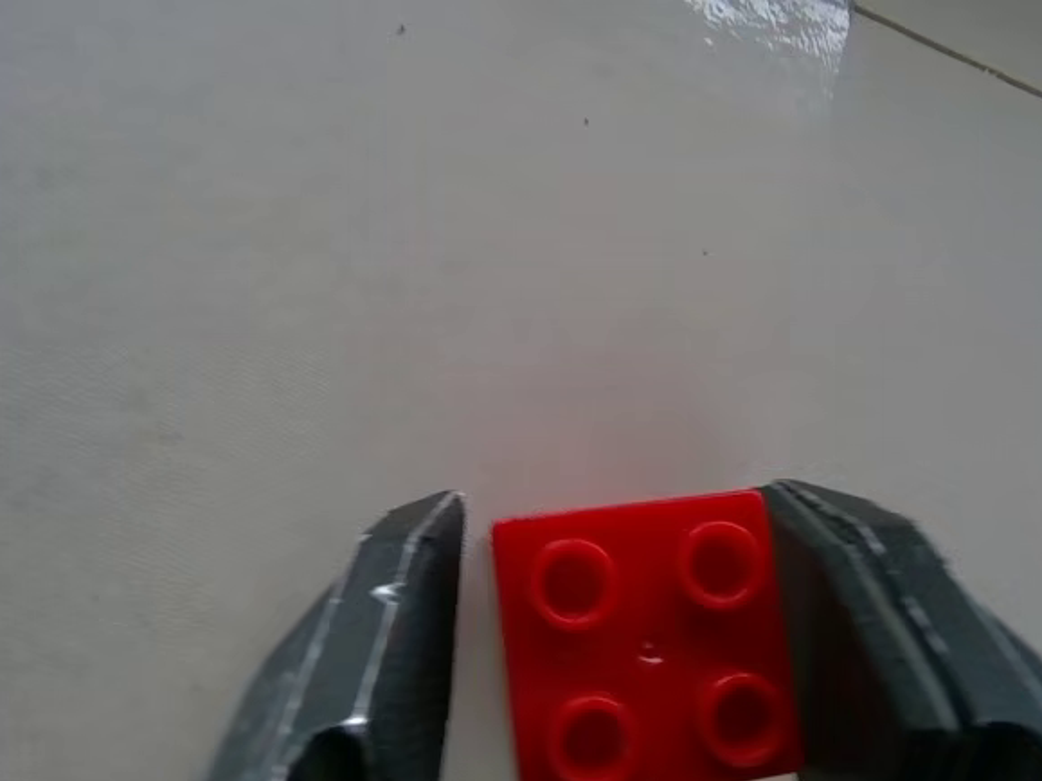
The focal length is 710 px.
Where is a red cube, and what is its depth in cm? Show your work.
Pixel: (648, 650)
Edge pixels: (509, 670), (785, 634)
Apparent size = sqrt((785 - 509)^2 + (670 - 634)^2) = 278 px
Real size: about 3.3 cm
Distance = focal length * real size / apparent size = 710 * 3.3 / 278 = 8.4 cm
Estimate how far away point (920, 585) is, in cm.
6.7
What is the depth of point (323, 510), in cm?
10.5
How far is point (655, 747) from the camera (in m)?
0.085
